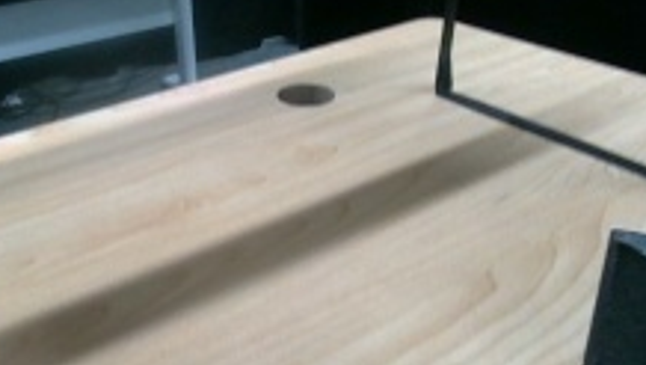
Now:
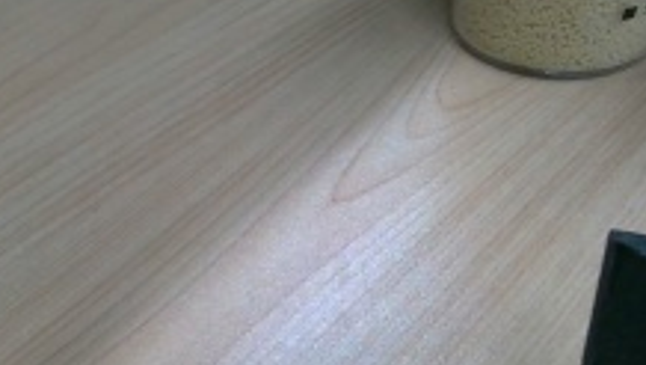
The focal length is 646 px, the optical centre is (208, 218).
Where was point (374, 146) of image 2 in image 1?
out of view
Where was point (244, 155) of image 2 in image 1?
out of view
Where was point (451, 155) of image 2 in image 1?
out of view
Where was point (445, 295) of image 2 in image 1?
out of view
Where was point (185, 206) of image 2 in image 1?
out of view
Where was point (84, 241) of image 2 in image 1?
out of view
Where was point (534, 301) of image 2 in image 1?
out of view
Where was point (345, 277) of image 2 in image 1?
out of view
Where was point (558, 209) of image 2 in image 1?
out of view
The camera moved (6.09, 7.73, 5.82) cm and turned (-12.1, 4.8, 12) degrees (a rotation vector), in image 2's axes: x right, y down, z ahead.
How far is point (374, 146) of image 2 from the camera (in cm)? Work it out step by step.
In image 1: out of view, so can't triangulate
Depth ≈ 17.2 cm
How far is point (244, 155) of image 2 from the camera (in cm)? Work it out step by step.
In image 1: out of view, so can't triangulate
Depth ≈ 17.7 cm
